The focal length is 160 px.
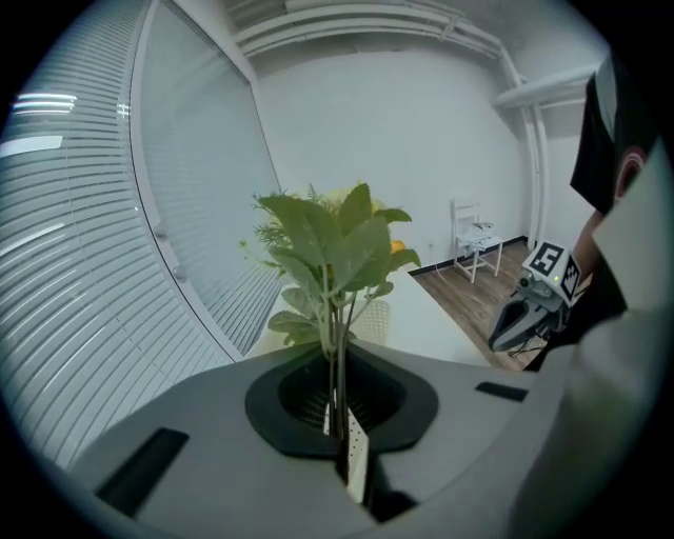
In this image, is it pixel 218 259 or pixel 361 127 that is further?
pixel 361 127

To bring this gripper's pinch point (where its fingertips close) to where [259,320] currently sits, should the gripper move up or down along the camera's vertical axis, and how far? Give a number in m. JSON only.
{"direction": "down", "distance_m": 0.163}

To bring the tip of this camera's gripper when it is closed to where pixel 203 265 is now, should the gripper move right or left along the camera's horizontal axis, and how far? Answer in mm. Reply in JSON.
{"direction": "left", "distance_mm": 382}

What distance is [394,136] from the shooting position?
1.19 metres

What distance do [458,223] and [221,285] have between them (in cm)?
215.4

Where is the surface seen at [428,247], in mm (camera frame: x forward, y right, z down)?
(1646, 1052, -212)

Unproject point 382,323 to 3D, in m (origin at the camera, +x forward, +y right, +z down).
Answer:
(0.328, 0.104, 0.125)

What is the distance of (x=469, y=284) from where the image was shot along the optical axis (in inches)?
54.06

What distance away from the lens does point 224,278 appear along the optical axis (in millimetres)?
451

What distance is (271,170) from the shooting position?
3.392 feet

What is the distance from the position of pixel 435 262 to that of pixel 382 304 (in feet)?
5.91

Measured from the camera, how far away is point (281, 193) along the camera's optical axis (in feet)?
3.99

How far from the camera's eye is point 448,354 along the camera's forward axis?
281mm

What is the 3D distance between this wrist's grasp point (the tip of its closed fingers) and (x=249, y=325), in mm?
539

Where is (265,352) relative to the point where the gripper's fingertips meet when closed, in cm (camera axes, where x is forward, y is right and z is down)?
(17.3, -14.8, 12.0)

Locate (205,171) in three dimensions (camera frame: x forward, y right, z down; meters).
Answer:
(0.413, -0.453, -0.335)

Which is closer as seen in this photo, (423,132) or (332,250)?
(332,250)

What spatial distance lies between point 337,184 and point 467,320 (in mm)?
1621

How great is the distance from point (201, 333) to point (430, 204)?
1.94m

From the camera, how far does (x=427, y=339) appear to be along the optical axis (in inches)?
13.21

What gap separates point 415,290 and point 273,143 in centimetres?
151.3

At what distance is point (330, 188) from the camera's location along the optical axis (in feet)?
4.39

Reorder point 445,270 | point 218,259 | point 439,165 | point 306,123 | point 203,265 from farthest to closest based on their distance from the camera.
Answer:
1. point 445,270
2. point 439,165
3. point 306,123
4. point 218,259
5. point 203,265

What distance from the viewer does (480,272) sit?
1452 millimetres

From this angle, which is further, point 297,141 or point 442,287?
point 442,287

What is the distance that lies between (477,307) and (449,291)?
13.45 inches

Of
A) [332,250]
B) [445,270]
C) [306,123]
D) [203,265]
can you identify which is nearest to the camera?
[332,250]
